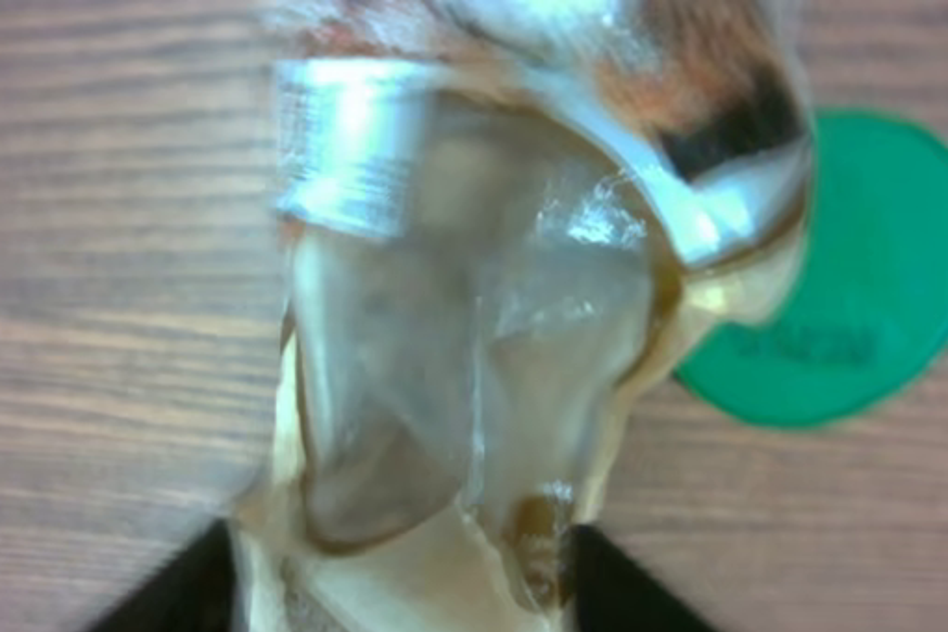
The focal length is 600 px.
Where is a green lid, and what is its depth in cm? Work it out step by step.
Position in the image: (793, 373)
Edges: (776, 426), (934, 136)
Size in the image = sqrt((934 - 776)^2 + (426 - 136)^2) = 330 px
Actual size ≈ 6.3 cm
Depth = focal length * actual size / size in the image = 600 * 6.3 / 330 = 11.5 cm
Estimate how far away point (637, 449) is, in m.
0.22
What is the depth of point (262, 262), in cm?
19.9
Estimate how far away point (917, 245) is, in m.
0.12
